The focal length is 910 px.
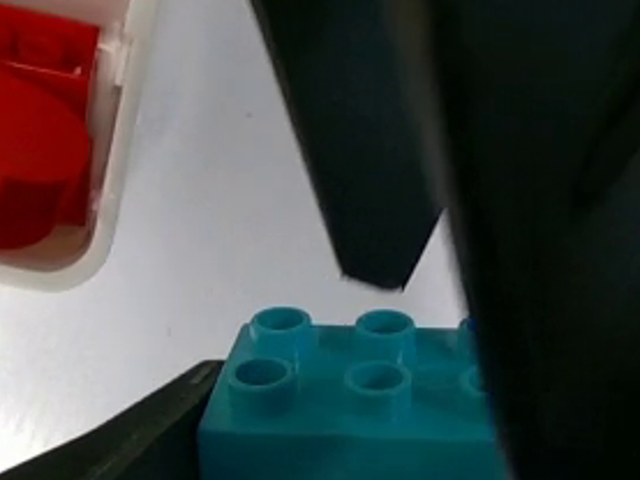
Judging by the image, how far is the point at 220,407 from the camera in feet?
0.426

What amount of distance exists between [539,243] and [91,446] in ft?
0.208

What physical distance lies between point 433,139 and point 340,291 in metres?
0.279

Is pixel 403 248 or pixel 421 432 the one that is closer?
pixel 421 432

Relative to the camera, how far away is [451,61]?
0.211 feet

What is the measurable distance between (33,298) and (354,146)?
0.201 metres

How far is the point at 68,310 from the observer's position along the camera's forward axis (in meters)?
0.329

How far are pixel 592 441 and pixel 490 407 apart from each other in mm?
10

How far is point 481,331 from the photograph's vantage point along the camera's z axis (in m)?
0.077

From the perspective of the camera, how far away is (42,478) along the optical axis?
0.329 feet

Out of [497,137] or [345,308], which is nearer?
[497,137]

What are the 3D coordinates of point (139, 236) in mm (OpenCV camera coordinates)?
(-63, -1, 335)

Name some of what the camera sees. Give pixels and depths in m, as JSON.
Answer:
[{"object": "teal lego", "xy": [389, 444], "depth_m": 0.121}]

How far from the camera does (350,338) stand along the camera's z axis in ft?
0.473

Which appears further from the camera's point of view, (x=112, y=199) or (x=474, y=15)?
(x=112, y=199)

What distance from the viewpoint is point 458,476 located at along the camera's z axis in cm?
12.1

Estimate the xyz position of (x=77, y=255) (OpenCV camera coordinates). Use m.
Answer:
(-0.064, 0.004, 0.255)

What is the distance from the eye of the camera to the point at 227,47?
34.6 centimetres
